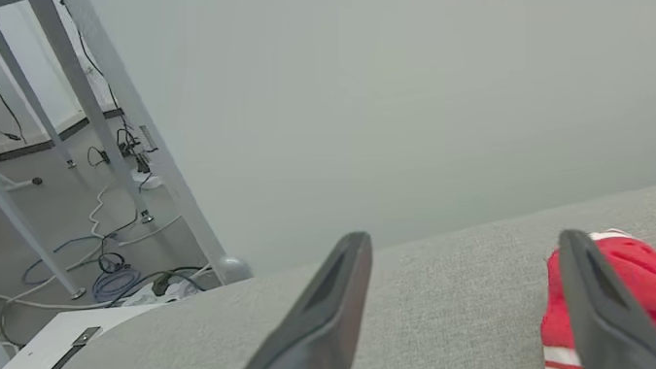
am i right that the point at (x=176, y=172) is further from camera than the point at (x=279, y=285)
yes
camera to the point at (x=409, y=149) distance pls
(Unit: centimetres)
62.3 centimeters
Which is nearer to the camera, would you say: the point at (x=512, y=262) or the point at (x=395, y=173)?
the point at (x=512, y=262)
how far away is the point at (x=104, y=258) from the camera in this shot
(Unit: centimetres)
150.5 centimeters
